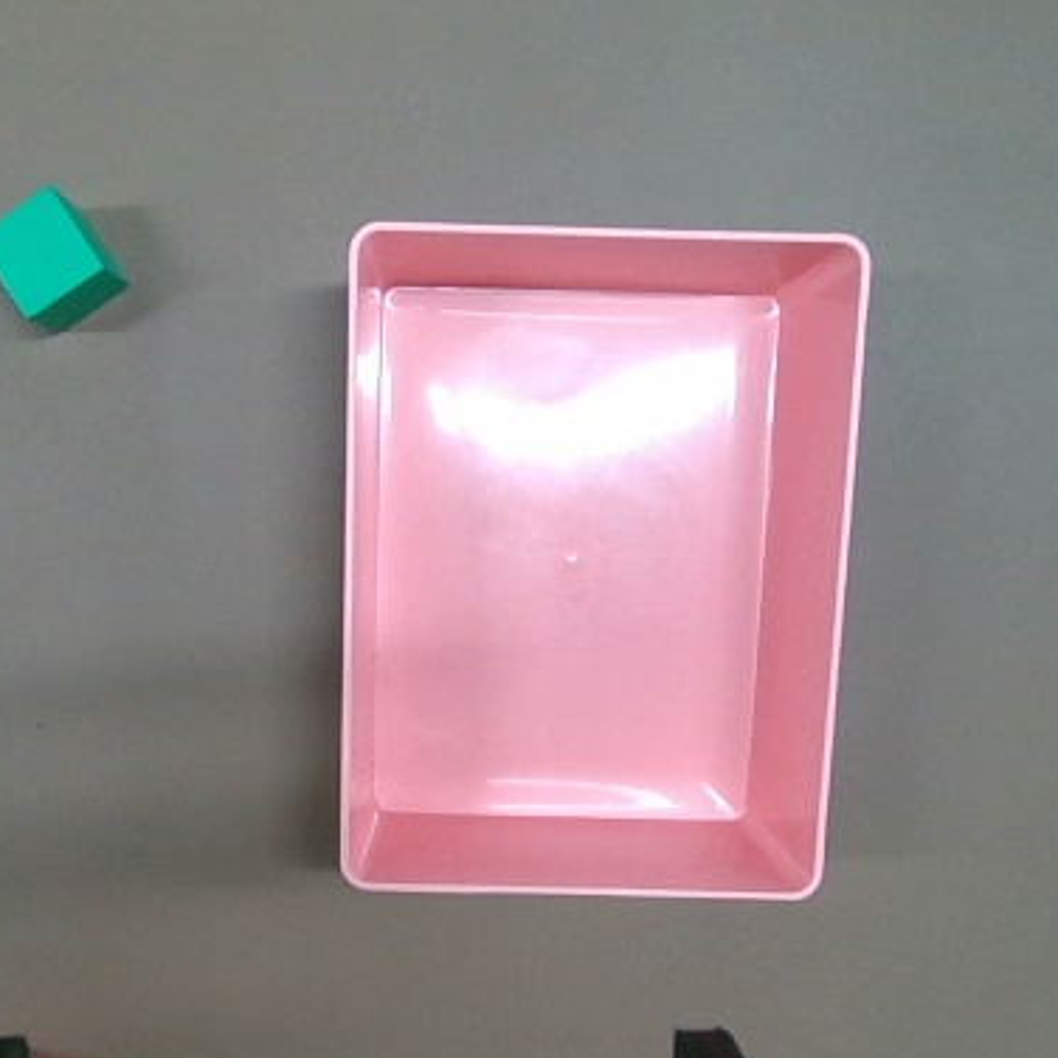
**Could a parallel gripper set to 3 centimeters close around the green cube at (46, 254)?**
no

**How far from the green cube at (46, 254) is the pink tray at (603, 420)? No need to be exact.**
31 centimeters

**depth from camera for the green cube at (46, 254)
No need to be exact.**
55 centimeters

